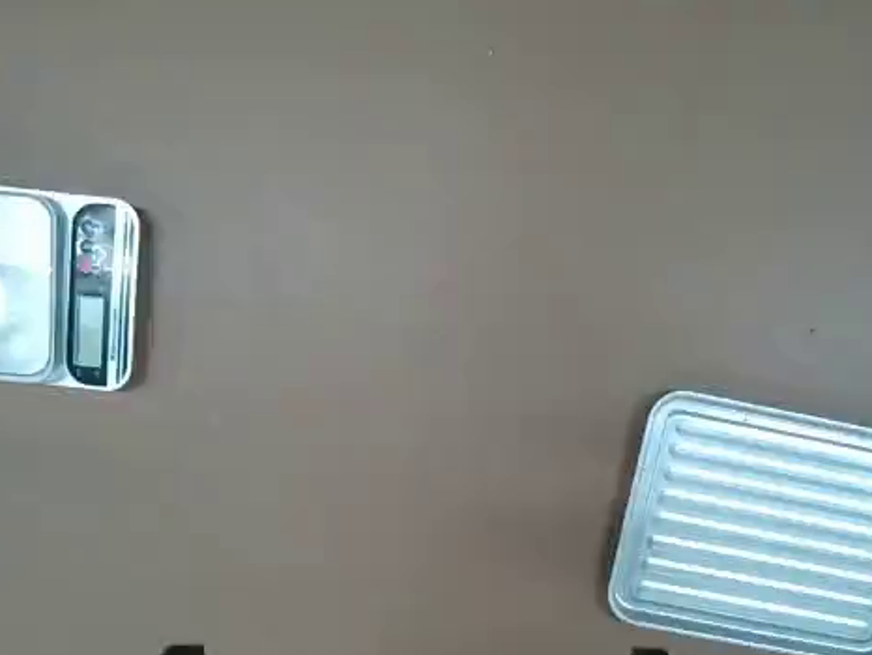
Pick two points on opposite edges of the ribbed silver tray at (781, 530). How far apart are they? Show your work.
True span ≈ 19.8 cm
Edge pixels: (756, 646), (803, 417)
Span in the image = √((803 − 756)² + (646 − 417)²) = 234 px
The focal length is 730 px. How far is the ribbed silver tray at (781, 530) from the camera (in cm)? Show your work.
Depth = focal length × true span ÷ span in the image = 730 × 19.8 ÷ 234 = 61.8 cm
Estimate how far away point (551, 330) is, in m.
0.587
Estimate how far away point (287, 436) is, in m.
0.596
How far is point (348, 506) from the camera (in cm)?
60.4
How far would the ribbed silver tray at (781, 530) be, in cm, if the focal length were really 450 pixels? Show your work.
Depth = focal length × true span ÷ span in the image = 450 × 19.8 ÷ 234 = 38.1 cm
